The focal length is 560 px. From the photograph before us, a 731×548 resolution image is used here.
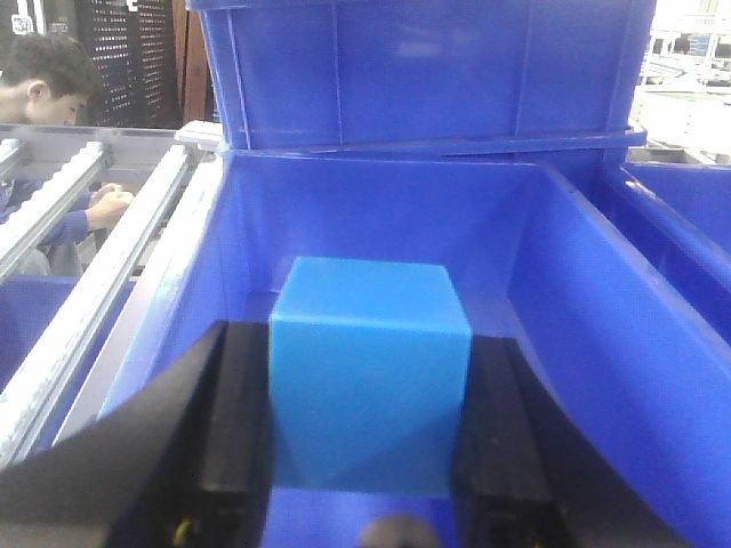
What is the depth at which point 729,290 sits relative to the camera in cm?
41.9

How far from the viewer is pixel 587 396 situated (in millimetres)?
478

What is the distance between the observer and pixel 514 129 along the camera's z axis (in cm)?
61.6

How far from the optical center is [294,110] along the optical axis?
1.930ft

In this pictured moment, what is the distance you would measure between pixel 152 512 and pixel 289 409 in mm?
38

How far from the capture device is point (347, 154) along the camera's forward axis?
0.608 metres

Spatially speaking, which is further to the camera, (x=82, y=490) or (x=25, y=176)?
(x=25, y=176)

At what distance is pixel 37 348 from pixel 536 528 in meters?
0.599

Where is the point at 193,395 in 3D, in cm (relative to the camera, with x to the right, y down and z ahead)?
(-2.4, 2.3, 8.8)

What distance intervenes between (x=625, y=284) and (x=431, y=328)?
38.7cm

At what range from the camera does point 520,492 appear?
74 millimetres

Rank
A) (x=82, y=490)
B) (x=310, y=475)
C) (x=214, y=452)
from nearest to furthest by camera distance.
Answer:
(x=82, y=490) → (x=214, y=452) → (x=310, y=475)

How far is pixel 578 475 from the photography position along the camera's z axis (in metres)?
0.076

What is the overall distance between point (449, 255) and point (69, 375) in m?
0.416

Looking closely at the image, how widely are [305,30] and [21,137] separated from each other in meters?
0.753

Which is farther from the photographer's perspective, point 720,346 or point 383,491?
point 720,346

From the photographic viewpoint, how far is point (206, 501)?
0.079m

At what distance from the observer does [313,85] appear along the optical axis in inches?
22.69

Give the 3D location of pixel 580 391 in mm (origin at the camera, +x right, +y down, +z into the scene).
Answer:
(198, 124, 490)

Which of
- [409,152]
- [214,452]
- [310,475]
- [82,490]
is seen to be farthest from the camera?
[409,152]

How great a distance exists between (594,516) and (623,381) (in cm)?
40.7

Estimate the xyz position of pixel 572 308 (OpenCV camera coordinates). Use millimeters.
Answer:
(200, 56, 512)

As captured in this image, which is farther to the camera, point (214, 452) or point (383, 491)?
point (383, 491)
